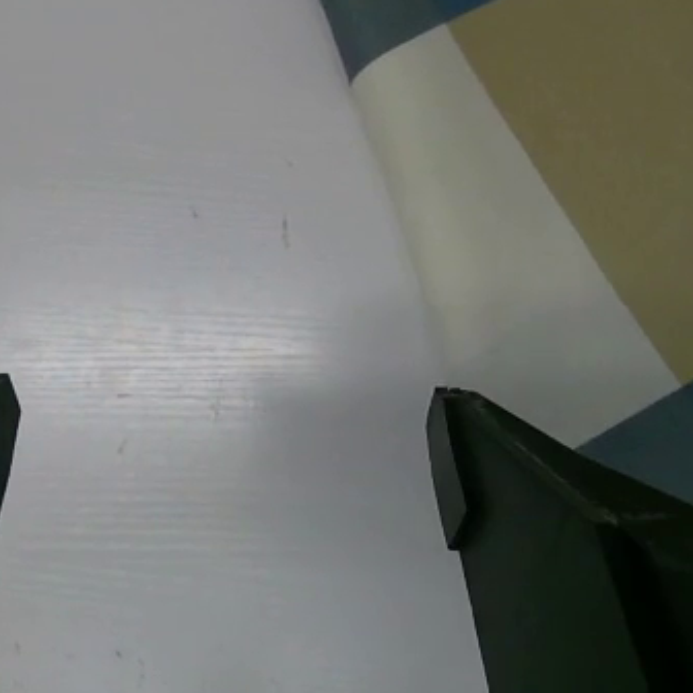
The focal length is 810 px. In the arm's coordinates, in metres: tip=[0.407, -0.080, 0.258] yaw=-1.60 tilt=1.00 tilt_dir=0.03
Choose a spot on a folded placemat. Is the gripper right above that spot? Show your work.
Folded placemat: pixel (663, 120)
Where the gripper would land: (284, 403)
Error right in the picture: about 0.178 m
Error up in the picture: about 0.132 m
Picture right, in the arm's axes = (cos(yaw), sin(yaw)) = (cos(-1.60), sin(-1.60)) = (-0.029, -1.000)
Picture up, in the arm's axes = (-sin(yaw), cos(yaw)) = (1.000, -0.029)
Move = error right * picture right + error up * picture up = 0.178 * (-0.029, -1.000) + 0.132 * (1.000, -0.029) = (0.127, -0.182) m
New position = tip + move = (0.407, -0.080) + (0.127, -0.182) = (0.534, -0.262) m
Length of the move = sqrt(0.127^2 + (-0.182)^2) = 0.222 m
Lined up (within 0.02 m)? 0.222 >= 0.02, so no
